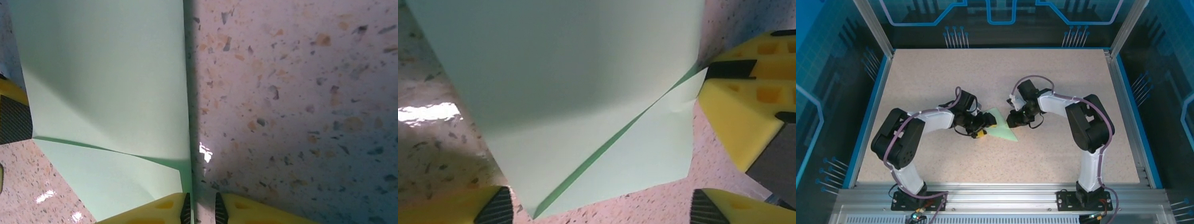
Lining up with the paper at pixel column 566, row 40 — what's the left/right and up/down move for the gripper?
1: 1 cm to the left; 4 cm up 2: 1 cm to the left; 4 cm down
1
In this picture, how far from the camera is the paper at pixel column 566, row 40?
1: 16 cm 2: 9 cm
2
